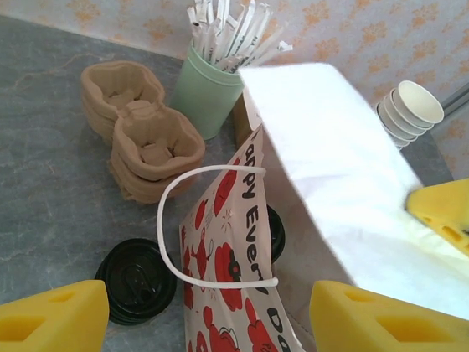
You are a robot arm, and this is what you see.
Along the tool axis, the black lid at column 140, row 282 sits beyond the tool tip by 8.7 inches.
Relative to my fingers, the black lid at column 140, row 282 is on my left.
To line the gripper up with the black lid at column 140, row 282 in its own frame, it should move 3.1 inches left and 8.3 inches down.
